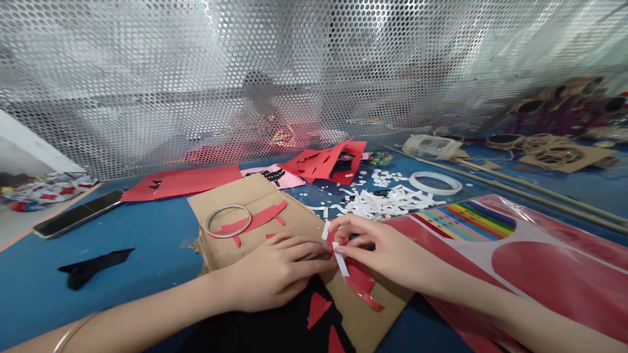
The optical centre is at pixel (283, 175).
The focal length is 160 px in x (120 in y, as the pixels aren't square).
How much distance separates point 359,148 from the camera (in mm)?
376

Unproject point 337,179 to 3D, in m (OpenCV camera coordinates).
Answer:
(0.137, 0.014, 0.396)

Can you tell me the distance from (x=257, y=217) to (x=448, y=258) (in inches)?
11.36

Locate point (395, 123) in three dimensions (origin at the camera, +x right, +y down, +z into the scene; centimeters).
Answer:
(47.2, -28.9, 65.6)

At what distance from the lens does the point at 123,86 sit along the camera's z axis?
542 millimetres

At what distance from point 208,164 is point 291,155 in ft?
0.926

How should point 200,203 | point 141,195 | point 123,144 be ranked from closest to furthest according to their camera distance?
point 200,203, point 141,195, point 123,144

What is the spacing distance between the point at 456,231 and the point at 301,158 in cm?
38.4

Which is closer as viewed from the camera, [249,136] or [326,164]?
[326,164]

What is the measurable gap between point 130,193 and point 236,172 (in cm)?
26.5

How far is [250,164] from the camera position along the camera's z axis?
514 millimetres

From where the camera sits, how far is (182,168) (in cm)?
51.1

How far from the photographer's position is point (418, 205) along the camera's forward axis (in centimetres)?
30.4

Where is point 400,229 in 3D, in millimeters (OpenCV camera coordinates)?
(191, 118, 253)

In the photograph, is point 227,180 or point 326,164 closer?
point 326,164

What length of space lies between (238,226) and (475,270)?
33.5 cm

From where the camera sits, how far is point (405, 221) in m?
0.269

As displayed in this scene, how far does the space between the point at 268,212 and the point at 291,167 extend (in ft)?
0.691

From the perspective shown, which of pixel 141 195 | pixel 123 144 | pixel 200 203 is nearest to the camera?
pixel 200 203

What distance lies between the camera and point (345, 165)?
463 mm

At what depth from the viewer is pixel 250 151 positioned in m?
0.558

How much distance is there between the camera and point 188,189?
39.7cm
